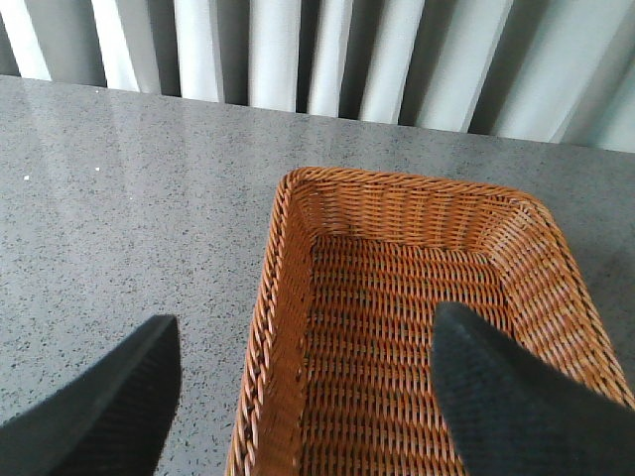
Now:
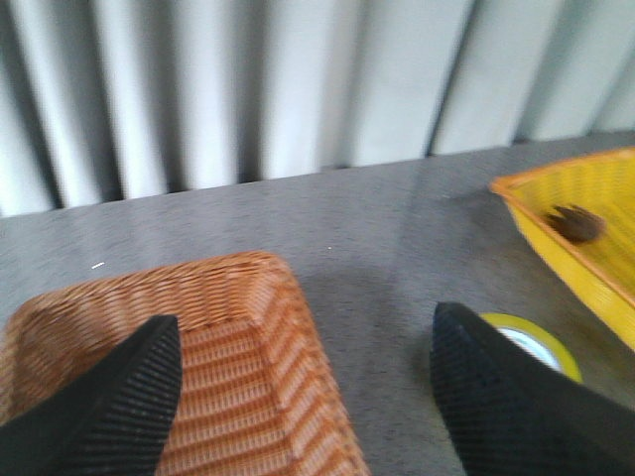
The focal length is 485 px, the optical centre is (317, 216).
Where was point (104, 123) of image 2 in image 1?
[375, 38]
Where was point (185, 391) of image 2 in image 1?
[418, 297]
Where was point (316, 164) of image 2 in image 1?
[567, 132]
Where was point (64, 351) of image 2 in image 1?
[313, 226]
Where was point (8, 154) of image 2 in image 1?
[287, 47]
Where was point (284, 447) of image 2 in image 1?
hidden
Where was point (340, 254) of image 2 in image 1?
[584, 229]
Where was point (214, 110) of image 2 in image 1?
[489, 45]
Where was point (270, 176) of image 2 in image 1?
[510, 134]
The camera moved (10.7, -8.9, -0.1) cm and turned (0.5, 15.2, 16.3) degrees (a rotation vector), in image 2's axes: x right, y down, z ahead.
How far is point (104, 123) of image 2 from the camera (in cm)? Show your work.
Match in image 1: (375, 38)
Lens distortion: small
Corrected for the turn = (375, 38) rotated by (-0.5, -15.2, -16.3) degrees = (194, 49)
Disparity in x = 194 - 104 = 90 px
Pixels from centre = 194 - 317 = -123 px
Depth = (focal length * move right - pixels from centre * move ahead) / disparity = (485 * 10.7 - (-123) * (-0.1)) / 90 = (5189.5 - 12.3) / 90 = 5177.2 / 90 = 57.5 cm
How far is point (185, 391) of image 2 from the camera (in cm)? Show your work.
Match in image 1: (418, 297)
Lens distortion: small
Corrected for the turn = (418, 297) rotated by (-0.5, -15.2, -16.3) degrees = (308, 286)
Disparity in x = 308 - 185 = 123 px
Pixels from centre = 308 - 317 = -9 px
Depth = (focal length * move right - pixels from centre * move ahead) / disparity = (485 * 10.7 - (-9) * (-0.1)) / 123 = (5189.5 - 0.9) / 123 = 5188.6 / 123 = 42.2 cm
